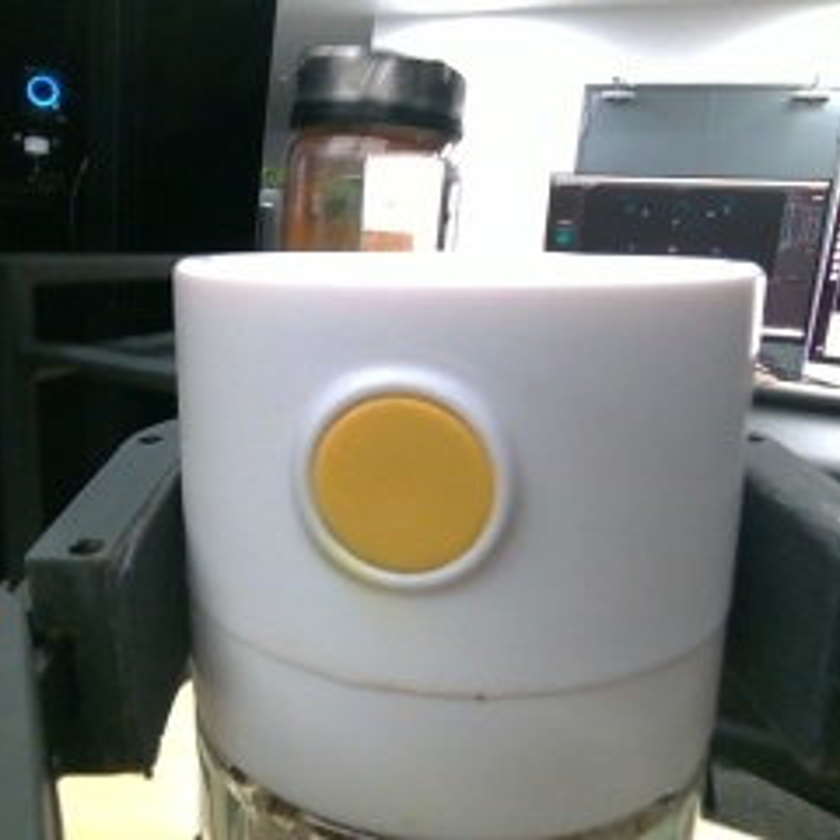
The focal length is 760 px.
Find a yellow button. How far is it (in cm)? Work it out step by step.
Position in the image: (404, 463)
Edge pixels: (337, 418), (468, 549)
Size in pixels = sqrt((468 - 337)^2 + (549 - 418)^2) = 185 px
Actual size: about 1.4 cm
Distance = focal length * actual size / size in pixels = 760 * 1.4 / 185 = 5.8 cm
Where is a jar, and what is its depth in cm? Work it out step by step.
Position in the image: (376, 110)
Edge pixels: (291, 146), (448, 157)
Size in pixels = sqrt((448 - 291)^2 + (157 - 146)^2) = 157 px
Actual size: about 5.0 cm
Distance = focal length * actual size / size in pixels = 760 * 5.0 / 157 = 24.2 cm
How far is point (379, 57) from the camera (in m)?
0.23
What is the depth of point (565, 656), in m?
0.06
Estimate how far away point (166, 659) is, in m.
0.08
